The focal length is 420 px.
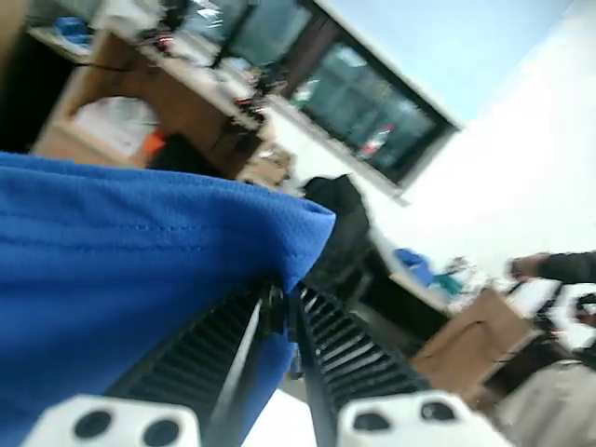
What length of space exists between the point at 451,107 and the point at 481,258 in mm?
983

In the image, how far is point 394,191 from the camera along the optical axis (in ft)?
8.231

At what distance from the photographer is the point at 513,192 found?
2532mm

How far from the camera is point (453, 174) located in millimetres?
2484

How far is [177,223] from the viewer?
128 mm

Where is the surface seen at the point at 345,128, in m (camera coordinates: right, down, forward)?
(0.303, -0.504, 2.402)

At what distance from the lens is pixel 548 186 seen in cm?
252.5

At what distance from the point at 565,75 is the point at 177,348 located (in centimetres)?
278.1

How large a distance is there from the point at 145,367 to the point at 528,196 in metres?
2.851

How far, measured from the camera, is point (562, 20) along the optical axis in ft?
7.216

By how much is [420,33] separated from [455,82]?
0.327m

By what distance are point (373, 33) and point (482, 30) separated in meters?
0.559

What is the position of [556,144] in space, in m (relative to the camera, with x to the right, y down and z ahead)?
(1.512, -0.417, 2.435)

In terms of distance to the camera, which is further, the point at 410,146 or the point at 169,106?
the point at 410,146

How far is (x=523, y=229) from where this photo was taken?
261.7 centimetres

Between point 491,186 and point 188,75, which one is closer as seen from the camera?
point 188,75

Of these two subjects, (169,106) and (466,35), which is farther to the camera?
(466,35)

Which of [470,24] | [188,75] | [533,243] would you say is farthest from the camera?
[533,243]

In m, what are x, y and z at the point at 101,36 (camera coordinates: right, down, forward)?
(-0.557, -0.528, 1.240)

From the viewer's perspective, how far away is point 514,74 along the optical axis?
2.282 metres

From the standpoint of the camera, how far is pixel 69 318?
131 mm

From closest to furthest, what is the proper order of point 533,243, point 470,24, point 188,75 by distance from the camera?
point 188,75 < point 470,24 < point 533,243

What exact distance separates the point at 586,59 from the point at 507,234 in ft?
3.447
